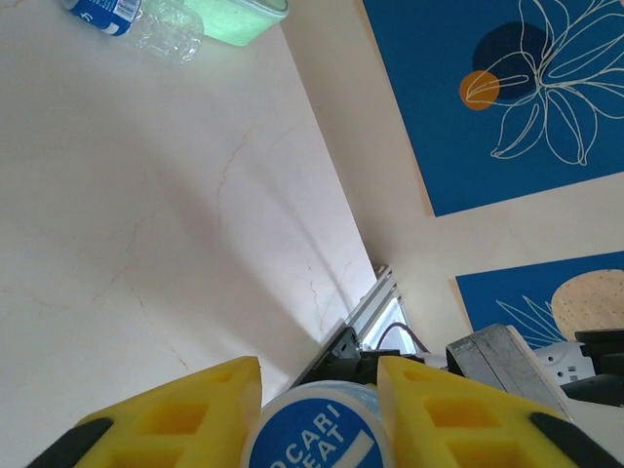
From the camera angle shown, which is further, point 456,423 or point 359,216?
point 359,216

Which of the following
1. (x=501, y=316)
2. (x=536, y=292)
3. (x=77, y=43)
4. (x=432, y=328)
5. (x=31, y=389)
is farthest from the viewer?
(x=432, y=328)

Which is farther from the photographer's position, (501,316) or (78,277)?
(501,316)

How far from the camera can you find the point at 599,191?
583mm

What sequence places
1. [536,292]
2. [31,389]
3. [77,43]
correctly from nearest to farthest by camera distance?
[31,389] → [77,43] → [536,292]

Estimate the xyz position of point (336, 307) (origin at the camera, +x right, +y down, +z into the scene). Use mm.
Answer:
(39, 120, 621)

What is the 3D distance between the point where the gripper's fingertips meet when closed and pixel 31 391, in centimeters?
29.5

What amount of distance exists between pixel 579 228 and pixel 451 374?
26.37 inches

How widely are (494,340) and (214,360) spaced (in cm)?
34.3

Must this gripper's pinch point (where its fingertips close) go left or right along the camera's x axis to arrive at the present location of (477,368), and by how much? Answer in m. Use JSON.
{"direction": "right", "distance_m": 0.056}

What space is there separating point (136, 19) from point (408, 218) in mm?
553

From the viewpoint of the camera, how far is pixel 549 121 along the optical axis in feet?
1.91

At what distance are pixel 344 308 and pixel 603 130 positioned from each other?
0.47 m

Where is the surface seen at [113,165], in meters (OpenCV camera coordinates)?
(-0.194, -0.066, 0.371)

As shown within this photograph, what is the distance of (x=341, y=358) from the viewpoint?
0.58 meters

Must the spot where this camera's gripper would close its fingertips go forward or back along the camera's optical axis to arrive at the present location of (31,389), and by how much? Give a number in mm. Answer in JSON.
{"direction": "forward", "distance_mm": 189}

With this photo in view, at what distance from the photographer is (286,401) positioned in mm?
76

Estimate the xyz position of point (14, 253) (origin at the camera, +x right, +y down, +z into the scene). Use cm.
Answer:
(-23.0, 1.6, 29.2)

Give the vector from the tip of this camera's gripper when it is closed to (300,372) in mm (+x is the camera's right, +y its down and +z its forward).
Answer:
(-18, 155, 427)

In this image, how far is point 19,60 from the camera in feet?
1.06

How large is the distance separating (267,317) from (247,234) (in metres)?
0.11

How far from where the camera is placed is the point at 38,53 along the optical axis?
1.105ft

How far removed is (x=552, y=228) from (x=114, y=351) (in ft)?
2.15

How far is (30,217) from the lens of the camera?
0.31 m

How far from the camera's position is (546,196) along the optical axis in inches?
24.39

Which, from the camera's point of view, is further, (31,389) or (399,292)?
(399,292)

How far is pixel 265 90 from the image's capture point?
1.943ft
